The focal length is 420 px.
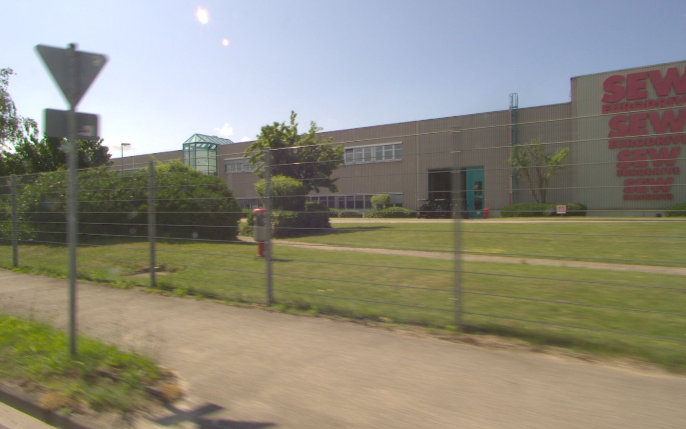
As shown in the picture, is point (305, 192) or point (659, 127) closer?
point (305, 192)

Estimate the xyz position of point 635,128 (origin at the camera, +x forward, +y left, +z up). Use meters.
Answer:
(36.46, -24.74, 7.03)

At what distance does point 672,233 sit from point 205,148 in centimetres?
6105

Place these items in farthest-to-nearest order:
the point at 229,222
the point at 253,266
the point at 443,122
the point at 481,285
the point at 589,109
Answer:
1. the point at 443,122
2. the point at 589,109
3. the point at 229,222
4. the point at 253,266
5. the point at 481,285

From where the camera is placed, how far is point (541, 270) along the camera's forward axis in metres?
7.34

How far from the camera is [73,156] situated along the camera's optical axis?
136 inches

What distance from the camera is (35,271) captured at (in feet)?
28.3

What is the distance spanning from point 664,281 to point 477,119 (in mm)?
38775

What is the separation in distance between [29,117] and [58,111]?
22146 mm

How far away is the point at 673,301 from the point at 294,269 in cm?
559

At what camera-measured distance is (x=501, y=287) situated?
5855mm

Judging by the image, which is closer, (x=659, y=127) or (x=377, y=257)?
(x=377, y=257)

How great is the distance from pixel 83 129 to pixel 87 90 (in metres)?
0.34

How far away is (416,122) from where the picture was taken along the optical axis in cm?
4577

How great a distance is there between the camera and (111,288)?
7016 millimetres

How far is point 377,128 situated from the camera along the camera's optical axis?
4791 cm

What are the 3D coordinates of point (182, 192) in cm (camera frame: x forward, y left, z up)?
(1248, 493, 64)

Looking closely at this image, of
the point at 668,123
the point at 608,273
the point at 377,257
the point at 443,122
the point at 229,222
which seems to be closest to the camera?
the point at 608,273

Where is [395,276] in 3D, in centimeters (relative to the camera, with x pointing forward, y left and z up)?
(671, -83, -95)

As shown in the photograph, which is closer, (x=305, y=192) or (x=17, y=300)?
(x=17, y=300)

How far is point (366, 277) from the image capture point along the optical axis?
6.86 meters

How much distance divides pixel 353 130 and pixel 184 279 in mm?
43328

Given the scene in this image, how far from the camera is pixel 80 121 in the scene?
3.49 meters
